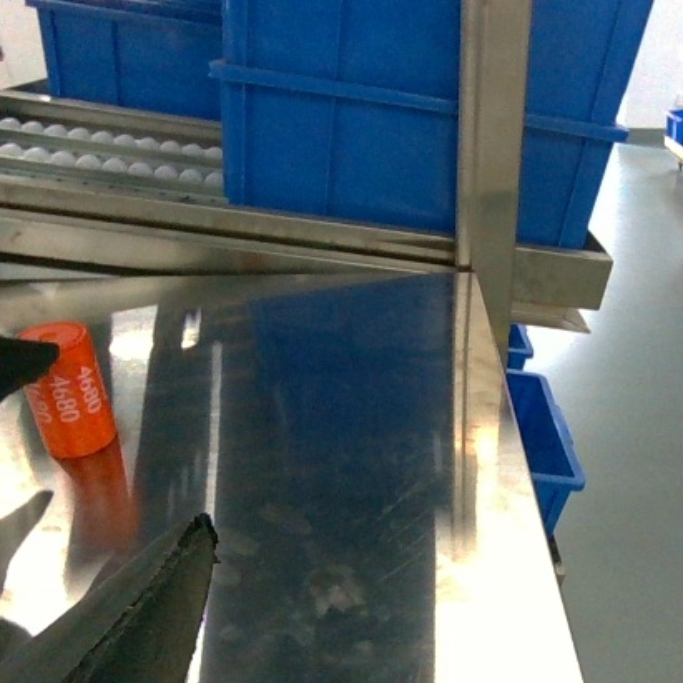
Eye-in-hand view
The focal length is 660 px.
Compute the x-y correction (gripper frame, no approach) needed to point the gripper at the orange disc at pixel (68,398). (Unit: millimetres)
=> 246mm left and 158mm down
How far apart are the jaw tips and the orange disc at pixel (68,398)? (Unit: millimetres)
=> 413mm
